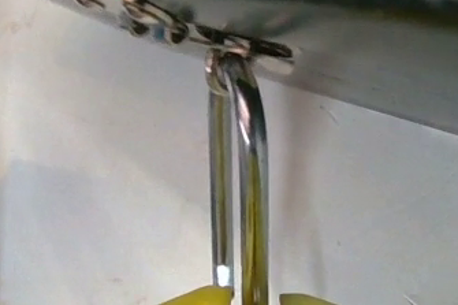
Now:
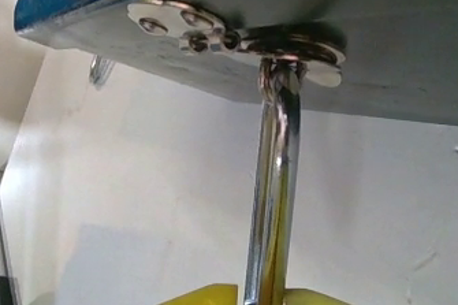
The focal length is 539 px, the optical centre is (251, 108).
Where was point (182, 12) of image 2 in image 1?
moved
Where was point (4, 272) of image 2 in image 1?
out of view
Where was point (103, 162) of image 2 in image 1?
[71, 90]
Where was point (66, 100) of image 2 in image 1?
[10, 11]
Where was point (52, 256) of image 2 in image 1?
out of view
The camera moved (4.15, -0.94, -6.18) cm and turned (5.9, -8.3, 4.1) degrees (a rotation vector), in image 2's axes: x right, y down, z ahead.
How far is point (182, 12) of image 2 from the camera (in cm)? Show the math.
In image 1: it moved, so can't triangulate
Estimated depth ≈ 8.4 cm
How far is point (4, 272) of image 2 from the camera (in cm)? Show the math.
In image 1: out of view, so can't triangulate
Estimated depth ≈ 44.1 cm
